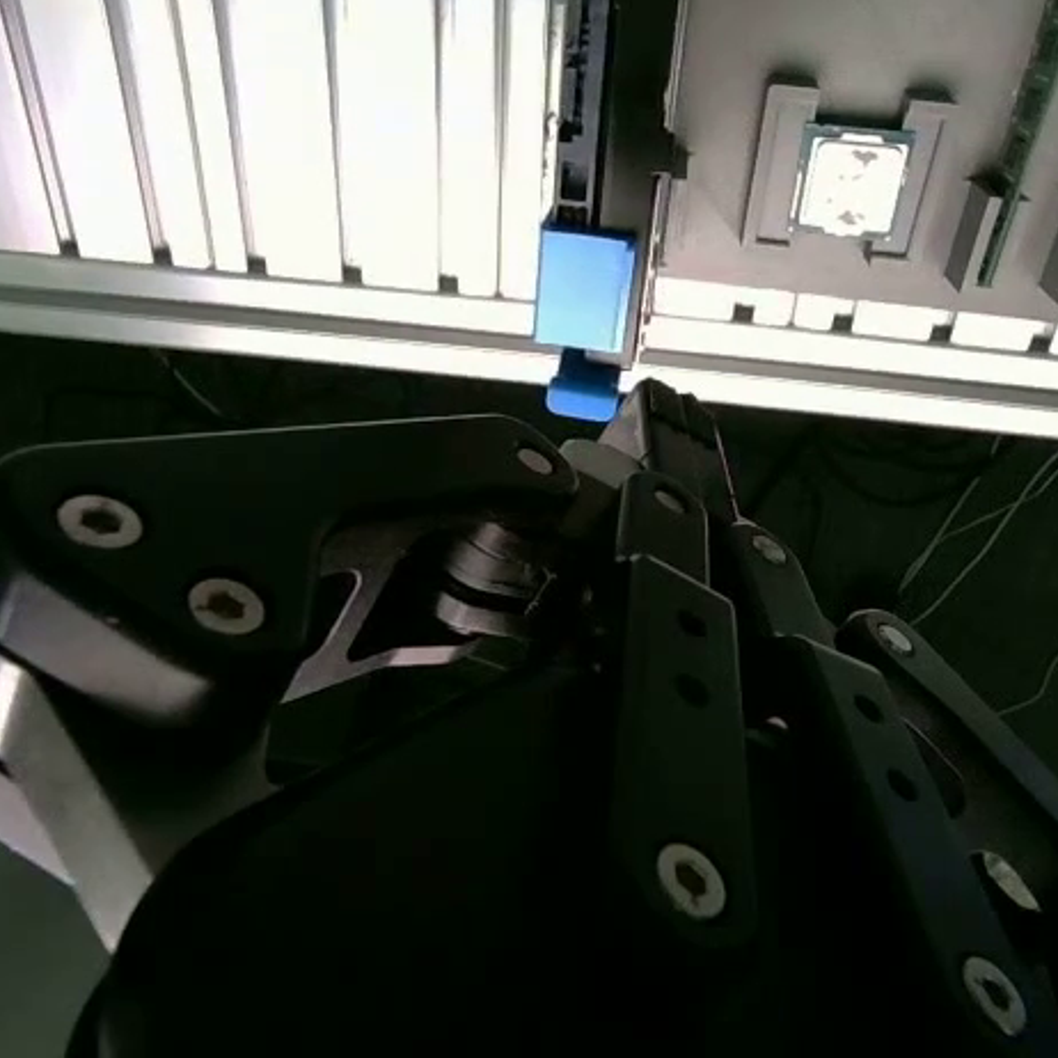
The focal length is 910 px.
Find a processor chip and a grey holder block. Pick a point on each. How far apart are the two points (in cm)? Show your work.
Processor chip: at (853, 170), depth ≈ 31.2 cm
Grey holder block: at (791, 106), depth ≈ 30.4 cm
Difference across the image ≈ 3.0 cm
Depth difference = 31.2 − 30.4 = 0.8 cm
Distance = √(difference across the image² + depth difference²) = √(3.0² + 0.8²) = 3.1 cm
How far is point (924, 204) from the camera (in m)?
0.32
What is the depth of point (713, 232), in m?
0.34
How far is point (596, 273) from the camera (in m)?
0.20
